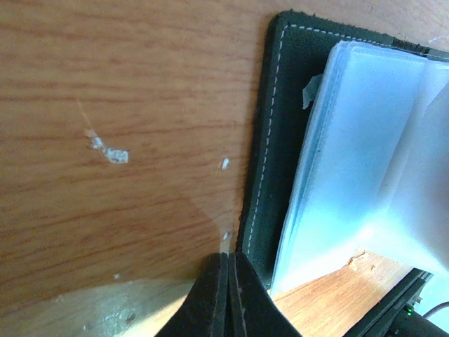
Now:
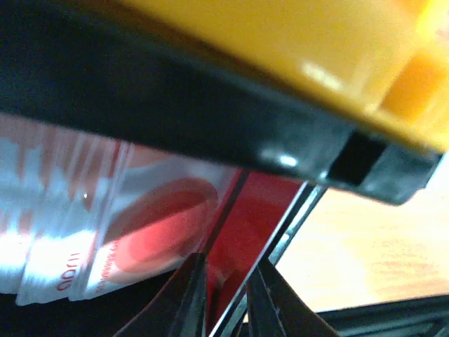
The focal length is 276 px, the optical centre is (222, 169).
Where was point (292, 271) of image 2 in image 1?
out of view
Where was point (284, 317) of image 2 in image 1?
on the gripper
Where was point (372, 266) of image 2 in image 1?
out of view
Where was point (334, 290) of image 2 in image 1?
out of view
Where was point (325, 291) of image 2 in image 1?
out of view
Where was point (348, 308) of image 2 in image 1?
out of view
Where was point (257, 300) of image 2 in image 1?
on the gripper
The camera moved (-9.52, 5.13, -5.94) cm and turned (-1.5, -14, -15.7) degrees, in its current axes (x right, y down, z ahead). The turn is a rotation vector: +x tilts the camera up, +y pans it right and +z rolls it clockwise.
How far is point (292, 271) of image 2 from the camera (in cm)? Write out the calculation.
Match in image 1: out of view, so can't triangulate
Depth ≈ 18.9 cm
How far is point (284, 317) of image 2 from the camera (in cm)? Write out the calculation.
Match in image 1: it moves with the camera, so can't triangulate
Depth ≈ 5.5 cm
